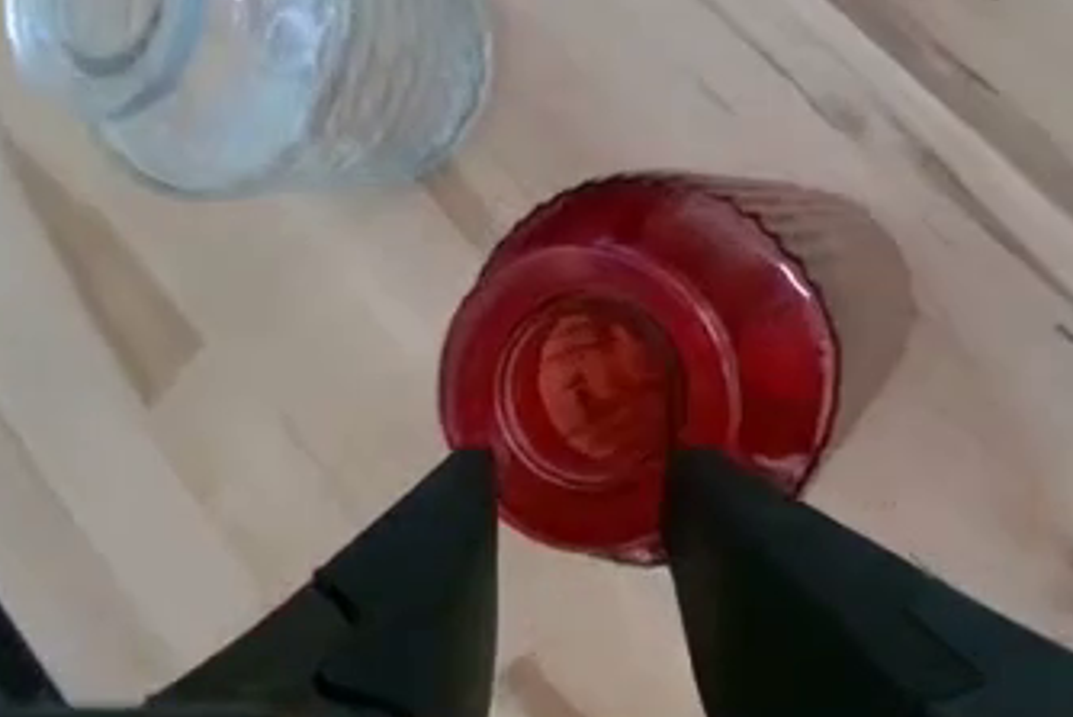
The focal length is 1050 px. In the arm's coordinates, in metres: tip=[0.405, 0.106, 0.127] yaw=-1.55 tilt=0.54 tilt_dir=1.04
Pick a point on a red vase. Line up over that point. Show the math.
Red vase: pixel (647, 342)
Spot straight below the gripper: (623, 476)
Error right in the picture ≈ 0.001 m
Error up in the picture ≈ 0.014 m
Picture right, in the arm's axes = (cos(yaw), sin(yaw)) = (cos(-1.55), sin(-1.55)) = (0.021, -1.000)
Picture up, in the arm's axes = (-sin(yaw), cos(yaw)) = (1.000, 0.021)
Move = error right · picture right + error up · picture up = 0.001 · (0.021, -1.000) + 0.014 · (1.000, 0.021) = (0.014, -0.001) m
New position = tip + move = (0.405, 0.106) + (0.014, -0.001) = (0.419, 0.105) m
Length of the move = √(0.014² + (-0.001)²) = 0.014 m
Lined up before moving (within 0.02 m)? 0.014 < 0.02, so yes
